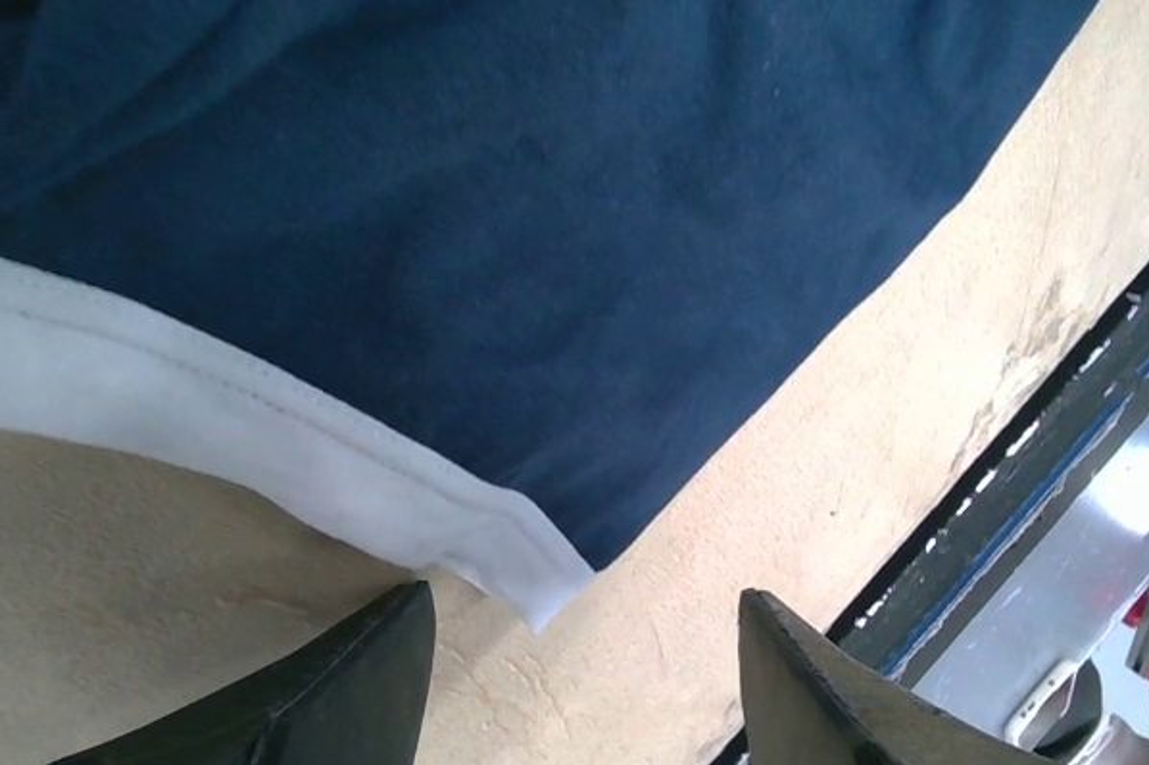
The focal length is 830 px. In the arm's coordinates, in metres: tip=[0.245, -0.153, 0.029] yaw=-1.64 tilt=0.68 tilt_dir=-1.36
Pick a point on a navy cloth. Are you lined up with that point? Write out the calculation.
Navy cloth: pixel (533, 212)
Going straight down, the gripper lands at: (547, 563)
Gap right in the picture ~ 0.000 m
Gap up in the picture ~ 0.068 m
Picture right, in the arm's axes = (cos(yaw), sin(yaw)) = (cos(-1.64), sin(-1.64)) = (-0.069, -0.998)
Picture up, in the arm's axes = (-sin(yaw), cos(yaw)) = (0.998, -0.069)
Move = gap right * picture right + gap up * picture up = 0.000 * (-0.069, -0.998) + 0.068 * (0.998, -0.069) = (0.068, -0.005) m
Goal = tip + move = (0.245, -0.153) + (0.068, -0.005) = (0.313, -0.158) m
Distance to move = sqrt(0.068**2 + (-0.005)**2) = 0.068 m
Lined up (within 0.02 m)? 0.068 >= 0.02, so no
